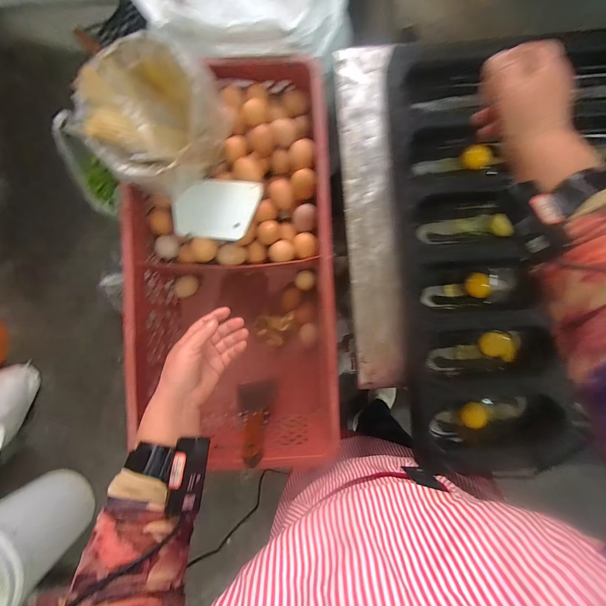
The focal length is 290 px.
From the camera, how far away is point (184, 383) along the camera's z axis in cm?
34.8

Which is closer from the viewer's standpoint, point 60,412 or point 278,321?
point 278,321

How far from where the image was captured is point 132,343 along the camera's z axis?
1.475 feet

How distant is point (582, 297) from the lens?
9.49 inches

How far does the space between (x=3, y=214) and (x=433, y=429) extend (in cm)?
179.9

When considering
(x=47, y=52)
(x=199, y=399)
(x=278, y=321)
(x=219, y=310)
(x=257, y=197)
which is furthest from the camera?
(x=47, y=52)

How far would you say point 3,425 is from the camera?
1.016m

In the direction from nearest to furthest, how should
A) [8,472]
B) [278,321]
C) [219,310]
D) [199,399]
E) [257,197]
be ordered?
1. [199,399]
2. [219,310]
3. [257,197]
4. [278,321]
5. [8,472]

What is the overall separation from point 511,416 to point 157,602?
0.476m

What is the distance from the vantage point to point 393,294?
0.440 metres

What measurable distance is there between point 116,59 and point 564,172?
0.541 meters

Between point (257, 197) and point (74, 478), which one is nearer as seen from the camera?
point (257, 197)

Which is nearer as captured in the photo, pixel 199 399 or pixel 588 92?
pixel 199 399

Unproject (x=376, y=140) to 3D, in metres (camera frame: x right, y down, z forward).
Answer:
(0.114, -0.255, 0.452)

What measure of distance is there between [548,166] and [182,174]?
16.74 inches

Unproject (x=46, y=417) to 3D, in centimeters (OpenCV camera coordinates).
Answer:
(-106.5, 47.5, 119.6)

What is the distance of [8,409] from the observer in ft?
3.420

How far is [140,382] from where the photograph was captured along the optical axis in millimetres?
462

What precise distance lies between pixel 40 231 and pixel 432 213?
1.683 m

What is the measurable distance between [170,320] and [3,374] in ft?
3.278

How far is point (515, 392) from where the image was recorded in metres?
0.421

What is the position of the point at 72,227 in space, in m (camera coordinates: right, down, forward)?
(-1.100, -0.359, 1.375)

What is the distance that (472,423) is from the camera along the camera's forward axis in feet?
1.392
